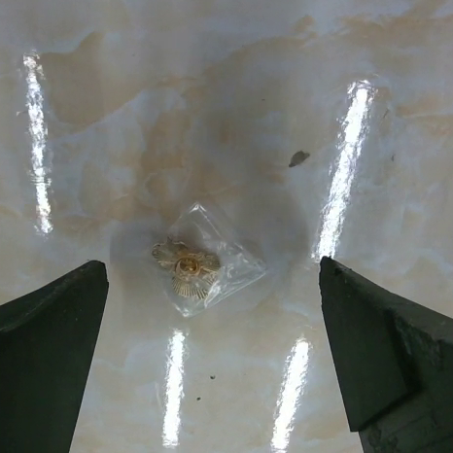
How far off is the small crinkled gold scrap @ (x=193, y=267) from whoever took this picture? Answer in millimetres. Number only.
161
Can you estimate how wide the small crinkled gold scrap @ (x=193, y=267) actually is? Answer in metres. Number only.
0.027
